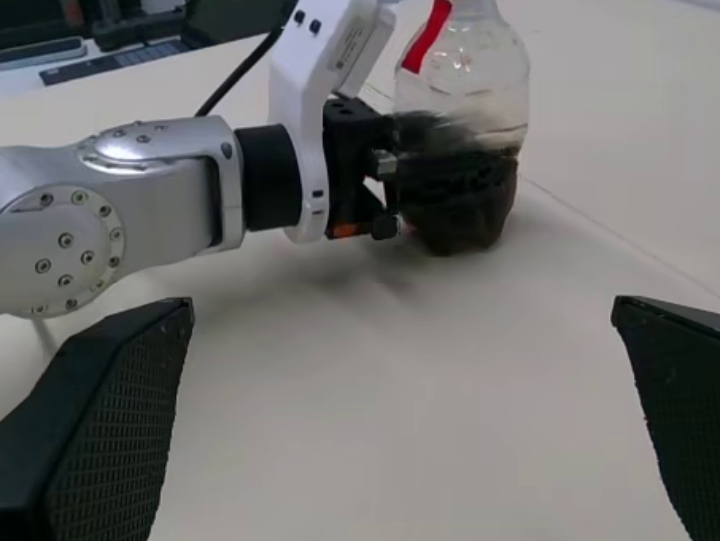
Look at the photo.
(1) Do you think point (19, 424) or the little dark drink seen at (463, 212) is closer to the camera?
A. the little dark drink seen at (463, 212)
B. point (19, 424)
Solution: B
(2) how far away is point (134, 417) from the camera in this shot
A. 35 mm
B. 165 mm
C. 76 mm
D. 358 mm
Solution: C
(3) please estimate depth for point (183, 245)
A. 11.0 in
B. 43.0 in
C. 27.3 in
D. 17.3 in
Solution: A
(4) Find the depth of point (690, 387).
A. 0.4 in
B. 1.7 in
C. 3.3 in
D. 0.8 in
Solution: C
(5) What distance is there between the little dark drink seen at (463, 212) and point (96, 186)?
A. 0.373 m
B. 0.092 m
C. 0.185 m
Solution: C
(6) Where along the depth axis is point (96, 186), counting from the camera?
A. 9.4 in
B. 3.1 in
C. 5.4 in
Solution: A
